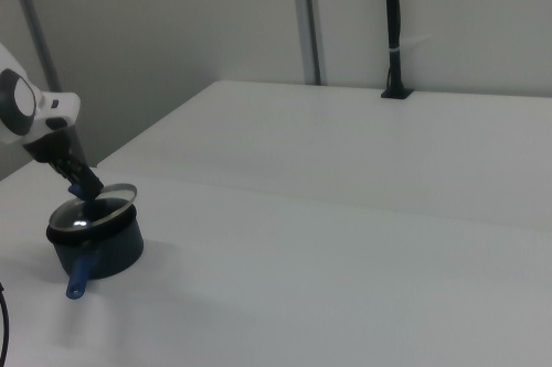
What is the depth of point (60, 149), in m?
1.160
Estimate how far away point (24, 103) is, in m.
1.012
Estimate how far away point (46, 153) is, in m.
1.152
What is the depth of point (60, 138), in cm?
115.6
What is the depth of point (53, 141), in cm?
114.6
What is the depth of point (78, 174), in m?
1.172
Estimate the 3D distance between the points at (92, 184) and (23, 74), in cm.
22.8
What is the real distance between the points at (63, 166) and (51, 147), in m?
0.056
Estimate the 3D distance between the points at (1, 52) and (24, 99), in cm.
8.9
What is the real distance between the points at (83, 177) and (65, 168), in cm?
3.9
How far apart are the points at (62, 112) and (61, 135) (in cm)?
6.6
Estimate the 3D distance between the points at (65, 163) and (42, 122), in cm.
9.7
